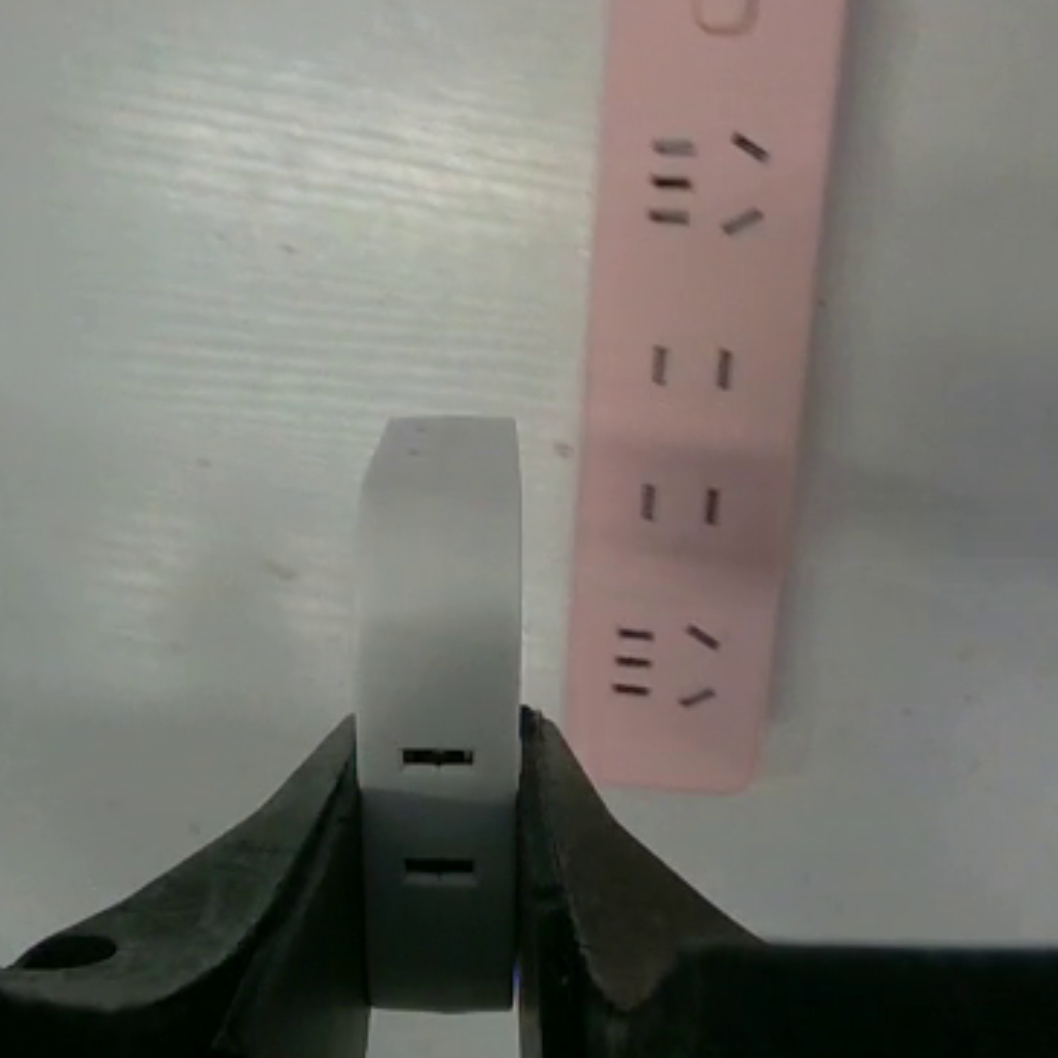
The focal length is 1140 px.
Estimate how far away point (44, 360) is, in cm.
28.3
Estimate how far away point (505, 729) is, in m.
0.119
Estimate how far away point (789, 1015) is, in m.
0.033
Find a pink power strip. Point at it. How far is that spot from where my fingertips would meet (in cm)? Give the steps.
Where the fingertips would meet: pixel (448, 747), depth: about 14.9 cm
Pink power strip: pixel (729, 10), depth: about 21.4 cm
Forward = object depth - fingertip depth = 21.4 - 14.9 = 6.5 cm
Right of the fingertips: about 5.1 cm
Down from the fingertips: about -13.1 cm
Straight-line distance = sqrt(forward^2 + right^2 + down^2) = sqrt(6.5^2 + 5.1^2 + (-13.1)^2) = 15.5 cm
